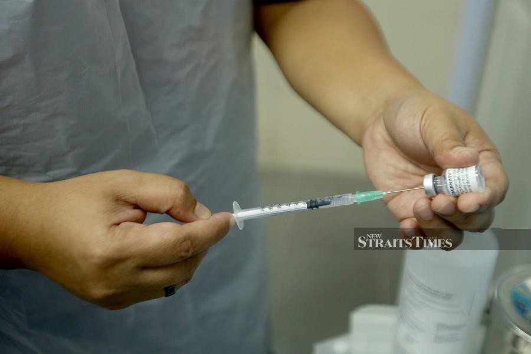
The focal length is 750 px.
* **the vaccine vial at (455, 182) major axis length:** 0.032 meters.
* **the vaccine vial at (455, 182)_width:** 0.015 meters.
* **the vaccine vial at (455, 182) camera depth:** 0.401 meters.
